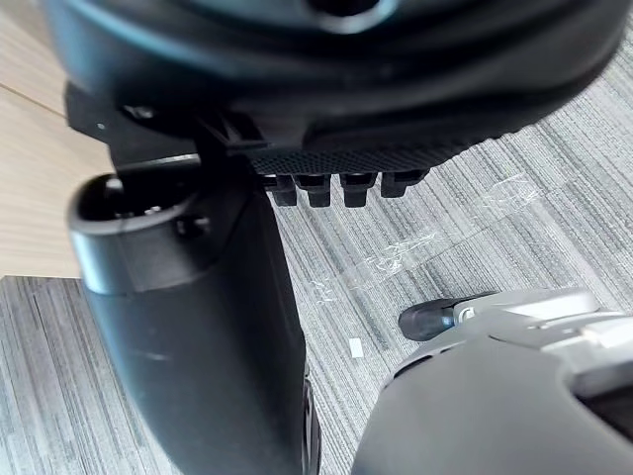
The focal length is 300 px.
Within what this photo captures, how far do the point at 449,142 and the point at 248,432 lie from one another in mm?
68

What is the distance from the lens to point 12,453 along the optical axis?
32.84 inches

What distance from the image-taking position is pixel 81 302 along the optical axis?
0.82 metres

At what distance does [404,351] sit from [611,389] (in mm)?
521

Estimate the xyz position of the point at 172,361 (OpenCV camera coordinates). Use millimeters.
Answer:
(-25, 20, 49)

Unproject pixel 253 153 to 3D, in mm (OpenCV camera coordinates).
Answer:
(-14, -18, 61)

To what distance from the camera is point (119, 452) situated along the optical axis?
0.73 metres

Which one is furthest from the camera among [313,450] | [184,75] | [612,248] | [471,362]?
[612,248]

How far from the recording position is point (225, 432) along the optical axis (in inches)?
2.16

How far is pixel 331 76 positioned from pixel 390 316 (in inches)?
23.69

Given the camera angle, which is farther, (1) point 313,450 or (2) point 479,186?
(2) point 479,186

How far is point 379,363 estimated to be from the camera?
0.60m

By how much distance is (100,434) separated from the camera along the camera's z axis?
0.75 metres

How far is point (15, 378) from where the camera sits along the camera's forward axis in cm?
86.1

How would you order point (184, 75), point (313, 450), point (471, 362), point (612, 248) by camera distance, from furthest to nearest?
1. point (612, 248)
2. point (471, 362)
3. point (313, 450)
4. point (184, 75)

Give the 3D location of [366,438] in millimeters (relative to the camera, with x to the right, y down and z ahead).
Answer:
(21, 94, 142)

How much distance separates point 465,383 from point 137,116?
0.15 metres

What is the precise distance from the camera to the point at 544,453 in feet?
0.28

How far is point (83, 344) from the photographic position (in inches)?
31.52

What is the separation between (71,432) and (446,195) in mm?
1107

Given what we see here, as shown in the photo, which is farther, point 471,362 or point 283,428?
point 471,362

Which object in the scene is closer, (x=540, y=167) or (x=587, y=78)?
(x=587, y=78)
